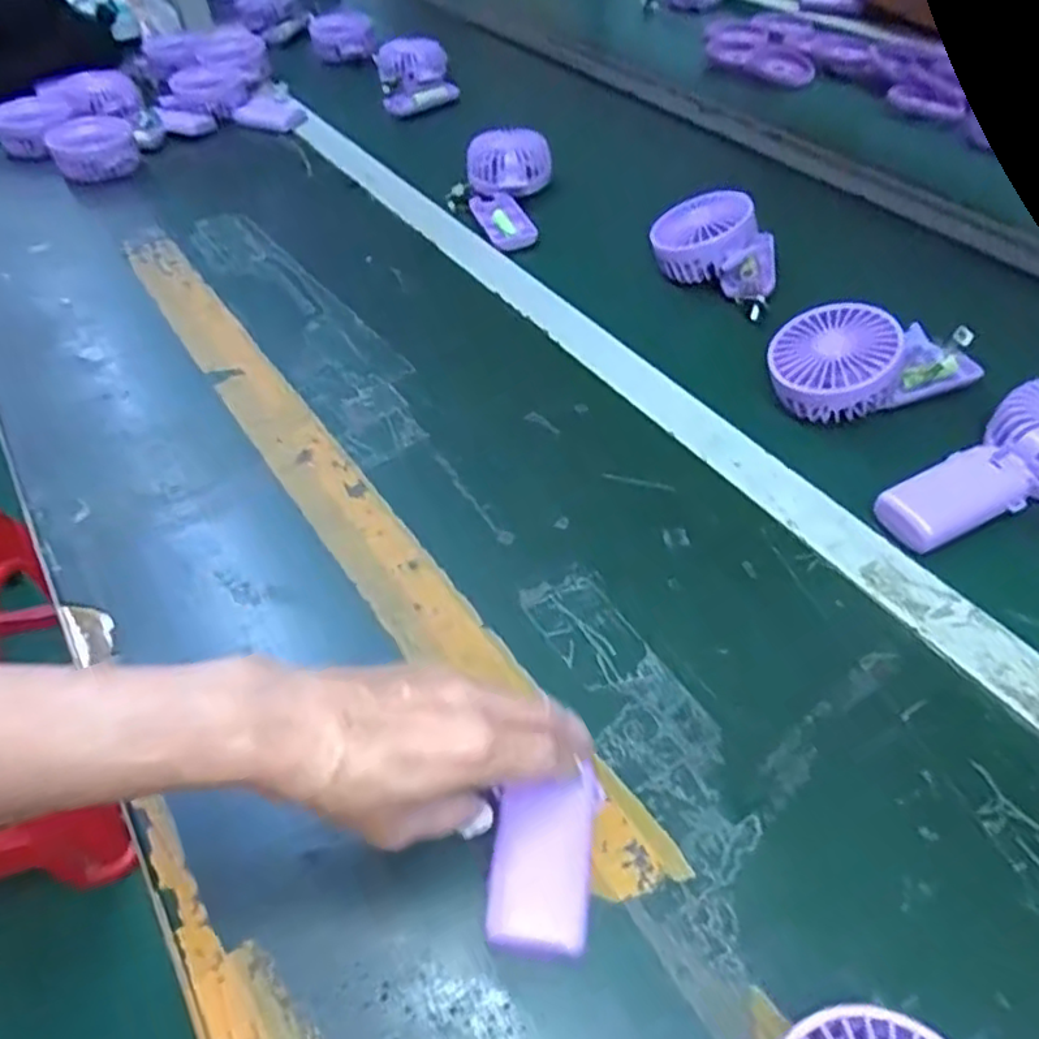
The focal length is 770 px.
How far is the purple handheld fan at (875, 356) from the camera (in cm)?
54.9
